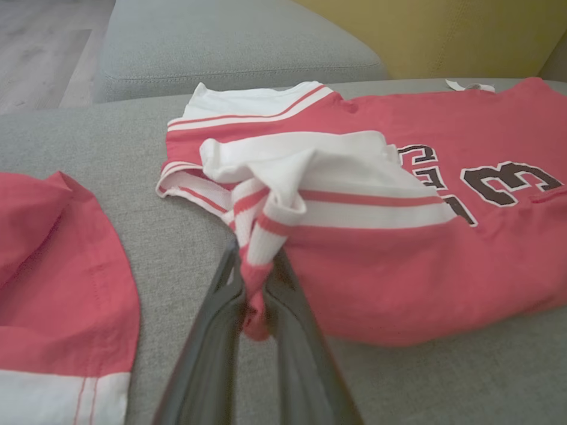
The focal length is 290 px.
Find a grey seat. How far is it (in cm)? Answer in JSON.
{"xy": [227, 39], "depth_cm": 51.6}
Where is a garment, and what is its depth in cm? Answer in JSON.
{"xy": [521, 152], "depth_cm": 23.5}
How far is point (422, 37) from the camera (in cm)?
53.0
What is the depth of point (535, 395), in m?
0.122
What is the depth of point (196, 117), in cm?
25.2
